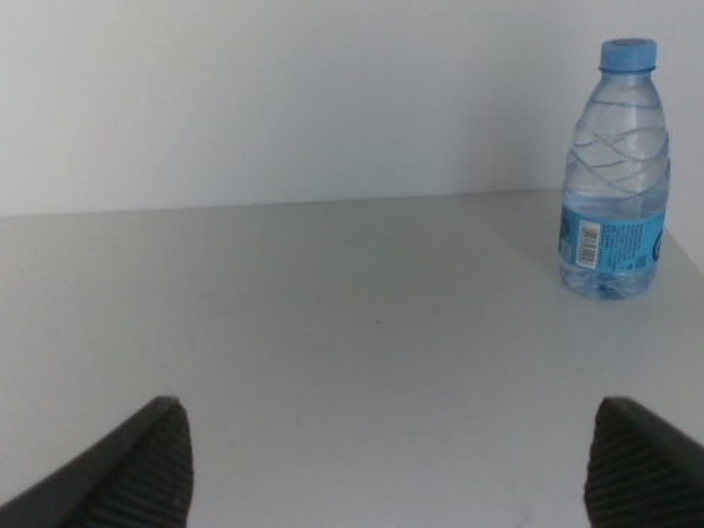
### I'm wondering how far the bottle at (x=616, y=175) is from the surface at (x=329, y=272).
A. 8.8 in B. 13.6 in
A.

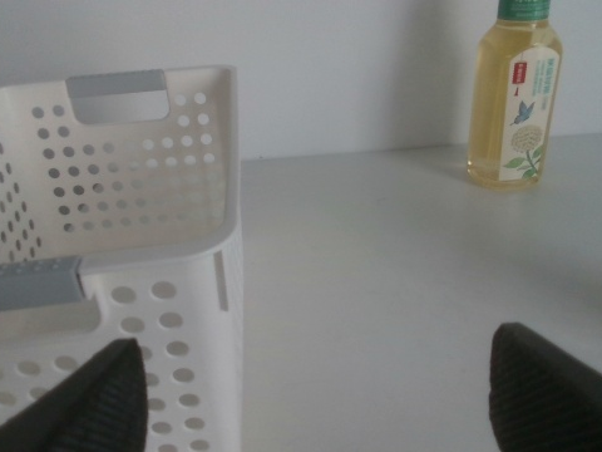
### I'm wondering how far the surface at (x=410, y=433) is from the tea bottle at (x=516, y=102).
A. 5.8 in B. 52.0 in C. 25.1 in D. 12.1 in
D.

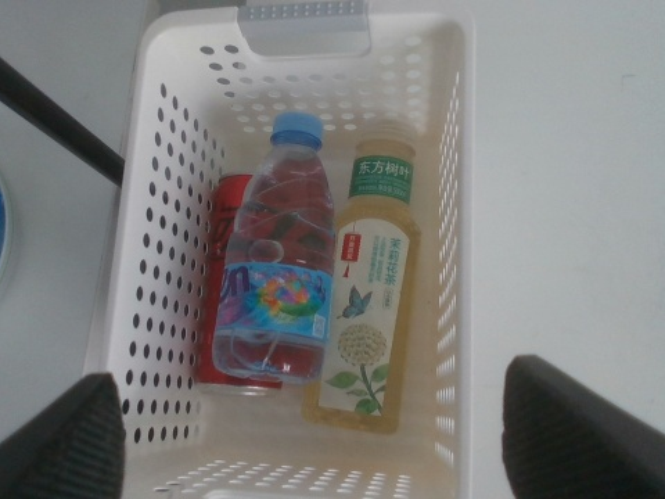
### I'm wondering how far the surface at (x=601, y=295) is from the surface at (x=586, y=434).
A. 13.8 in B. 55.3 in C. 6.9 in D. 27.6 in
A.

